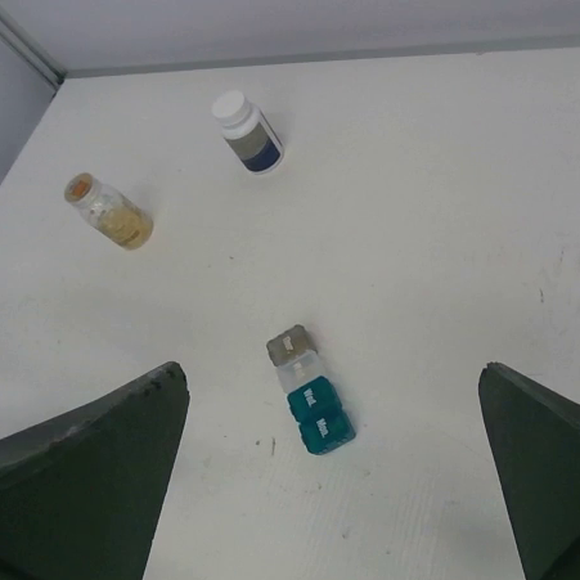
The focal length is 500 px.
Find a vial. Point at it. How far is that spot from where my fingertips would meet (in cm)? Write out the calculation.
Where the fingertips would meet: pixel (334, 371), depth ≈ 14.9 cm
Vial: pixel (250, 134), depth ≈ 53.8 cm
Forward = object depth − fingertip depth = 53.8 − 14.9 = 38.9 cm
Right of the fingertips ≈ -9.4 cm
Down from the fingertips ≈ -20.9 cm
Distance = √(forward² + right² + down²) = √(38.9² + (-9.4)² + (-20.9)²) = 45.1 cm
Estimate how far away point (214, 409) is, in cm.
47.7
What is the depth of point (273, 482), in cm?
42.9
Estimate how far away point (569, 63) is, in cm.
51.1
